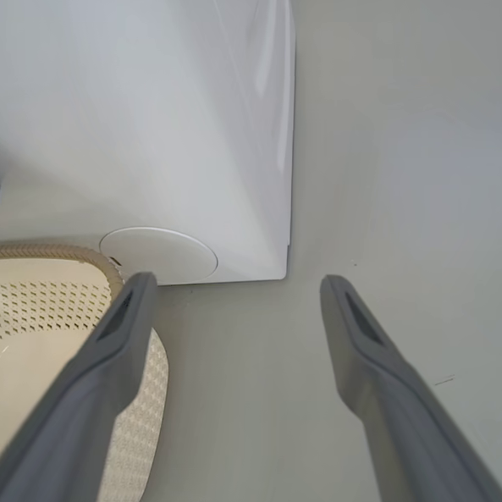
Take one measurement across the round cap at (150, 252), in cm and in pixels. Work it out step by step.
Physical size ≈ 11.0 cm
Opposite edges: (100, 240), (216, 269)
Apparent size = √((216 − 100)² + (269 − 240)²) = 120 px
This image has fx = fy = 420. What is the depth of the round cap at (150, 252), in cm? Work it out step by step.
Depth = focal length × physical size / apparent size = 420 × 11.0 / 120 = 38.5 cm
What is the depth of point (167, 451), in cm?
36.6
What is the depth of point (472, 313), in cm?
35.3
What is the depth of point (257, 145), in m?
0.302
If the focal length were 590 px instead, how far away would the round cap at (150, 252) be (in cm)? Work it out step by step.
Depth = focal length × physical size / apparent size = 590 × 11.0 / 120 = 54.1 cm
